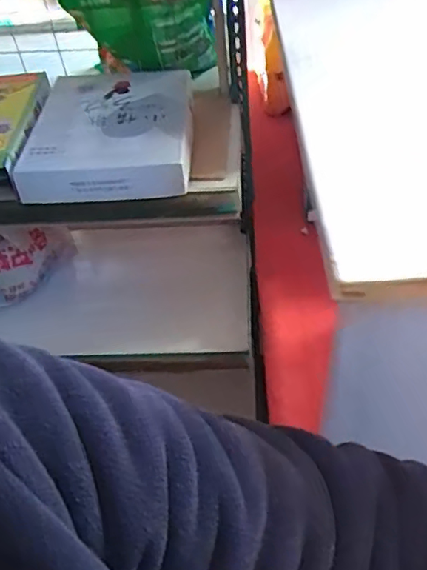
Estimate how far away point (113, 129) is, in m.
0.850
